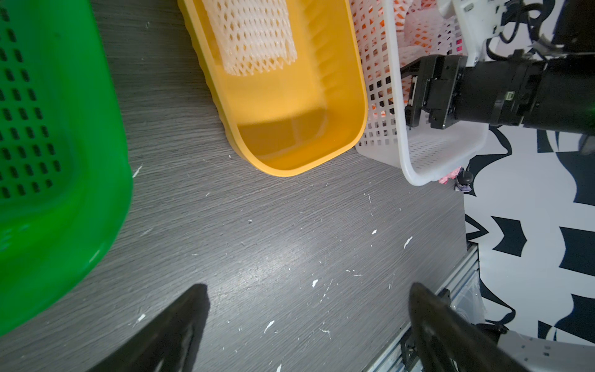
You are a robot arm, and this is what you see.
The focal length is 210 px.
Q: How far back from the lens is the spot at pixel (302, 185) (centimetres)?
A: approx. 27.2 centimeters
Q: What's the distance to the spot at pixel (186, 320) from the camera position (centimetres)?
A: approx. 8.1 centimeters
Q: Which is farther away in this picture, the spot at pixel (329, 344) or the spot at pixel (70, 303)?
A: the spot at pixel (329, 344)
